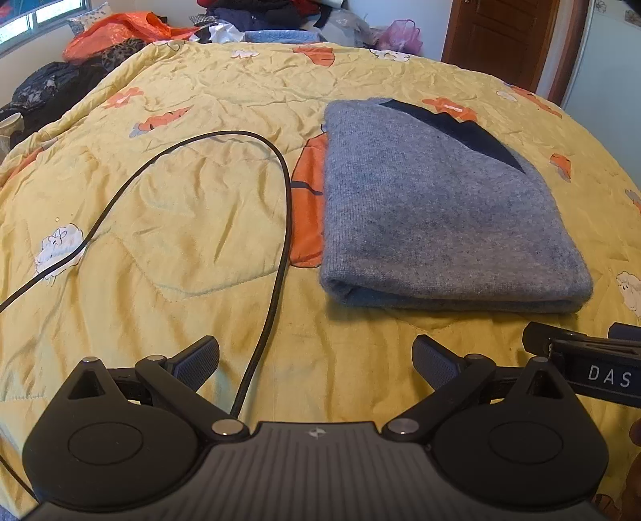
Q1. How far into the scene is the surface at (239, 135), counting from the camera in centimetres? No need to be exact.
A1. 30 centimeters

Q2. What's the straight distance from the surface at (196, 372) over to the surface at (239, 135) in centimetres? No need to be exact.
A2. 27 centimeters

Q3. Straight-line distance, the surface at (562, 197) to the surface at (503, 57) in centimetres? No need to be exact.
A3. 241 centimeters

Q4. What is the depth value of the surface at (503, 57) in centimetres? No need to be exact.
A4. 160 centimeters

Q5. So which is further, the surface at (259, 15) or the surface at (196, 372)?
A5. the surface at (259, 15)

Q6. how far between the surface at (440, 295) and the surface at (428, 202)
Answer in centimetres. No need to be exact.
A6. 7 centimeters

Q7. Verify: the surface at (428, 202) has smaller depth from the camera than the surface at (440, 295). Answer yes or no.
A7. no

